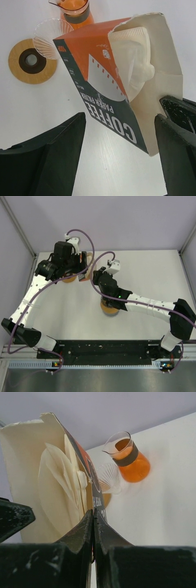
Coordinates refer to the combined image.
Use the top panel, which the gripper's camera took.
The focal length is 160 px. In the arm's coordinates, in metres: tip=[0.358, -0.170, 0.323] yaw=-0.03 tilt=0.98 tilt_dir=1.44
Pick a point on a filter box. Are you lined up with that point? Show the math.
Filter box: at (103, 76)
Going straight down, the gripper lands at: (116, 117)
Offset right in the image ~ -0.014 m
Offset up in the image ~ 0.037 m
Image right, in the arm's axes = (cos(yaw), sin(yaw)) = (cos(-0.03), sin(-0.03)) = (1.000, -0.030)
Image up, in the arm's axes = (-sin(yaw), cos(yaw)) = (0.030, 1.000)
Move = offset right * image right + offset up * image up = -0.014 * (1.000, -0.030) + 0.037 * (0.030, 1.000) = (-0.013, 0.037) m
New position = tip + move = (0.358, -0.170) + (-0.013, 0.037) = (0.345, -0.133) m
Distance to move = sqrt((-0.013)**2 + 0.037**2) = 0.039 m
Lined up (within 0.02 m)? 0.039 >= 0.02, so no
